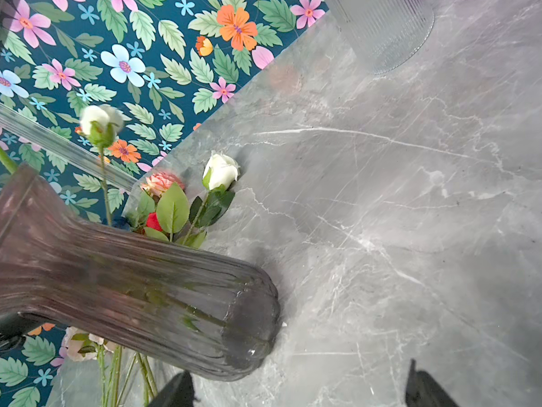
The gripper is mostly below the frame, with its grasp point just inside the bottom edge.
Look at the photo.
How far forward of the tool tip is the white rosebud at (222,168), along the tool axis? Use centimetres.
Something like 36 cm.
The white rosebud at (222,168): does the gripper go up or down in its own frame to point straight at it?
Go down.
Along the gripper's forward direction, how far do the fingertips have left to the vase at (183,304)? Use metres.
Still 0.12 m.
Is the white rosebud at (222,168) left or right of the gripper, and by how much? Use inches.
That's 4 in to the left.
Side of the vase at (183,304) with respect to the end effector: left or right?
It's left for the vase at (183,304).
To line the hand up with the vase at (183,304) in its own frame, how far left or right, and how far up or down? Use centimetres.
It's 9 cm to the left and 8 cm down in the gripper's frame.
